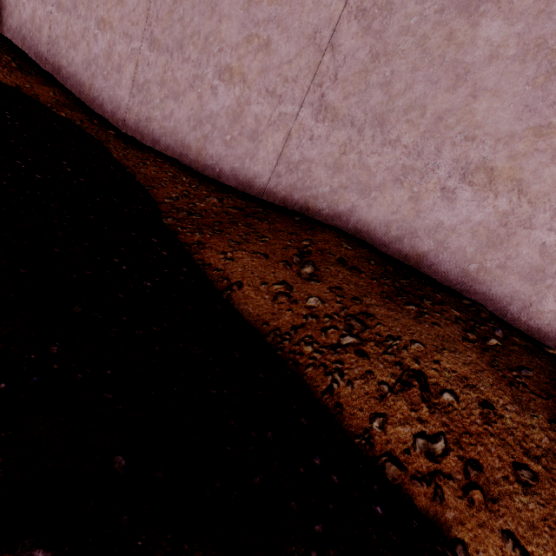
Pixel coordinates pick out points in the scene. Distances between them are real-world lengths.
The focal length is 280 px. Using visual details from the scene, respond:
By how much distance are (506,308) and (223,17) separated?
5715 millimetres

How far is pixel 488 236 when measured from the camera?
298 centimetres

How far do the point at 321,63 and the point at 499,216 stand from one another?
291 centimetres

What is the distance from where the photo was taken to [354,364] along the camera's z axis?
194 centimetres

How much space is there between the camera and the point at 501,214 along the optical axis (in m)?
2.90

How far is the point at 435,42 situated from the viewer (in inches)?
119

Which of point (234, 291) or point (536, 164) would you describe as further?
point (536, 164)

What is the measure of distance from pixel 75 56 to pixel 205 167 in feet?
17.1

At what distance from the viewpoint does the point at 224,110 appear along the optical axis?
458cm

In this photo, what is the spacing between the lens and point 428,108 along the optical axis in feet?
10.3

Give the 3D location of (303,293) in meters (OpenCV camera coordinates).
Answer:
(0.22, 0.13, 2.42)

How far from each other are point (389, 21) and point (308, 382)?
4.09 meters

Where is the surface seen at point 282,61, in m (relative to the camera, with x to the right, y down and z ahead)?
(0.07, -3.09, 3.97)

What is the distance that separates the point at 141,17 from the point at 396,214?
20.3 ft

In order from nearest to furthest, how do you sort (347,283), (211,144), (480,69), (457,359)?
(457,359), (347,283), (480,69), (211,144)

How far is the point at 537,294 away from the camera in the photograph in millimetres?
2826

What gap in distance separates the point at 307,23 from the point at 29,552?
17.1ft

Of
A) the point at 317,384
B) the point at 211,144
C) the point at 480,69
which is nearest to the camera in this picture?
the point at 317,384

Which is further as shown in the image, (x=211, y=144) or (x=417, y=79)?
(x=211, y=144)

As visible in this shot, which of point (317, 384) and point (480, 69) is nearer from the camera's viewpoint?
point (317, 384)

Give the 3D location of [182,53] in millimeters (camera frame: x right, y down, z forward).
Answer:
(-1701, -3979, 4926)

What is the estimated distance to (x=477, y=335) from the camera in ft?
7.73

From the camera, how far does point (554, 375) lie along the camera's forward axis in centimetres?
220
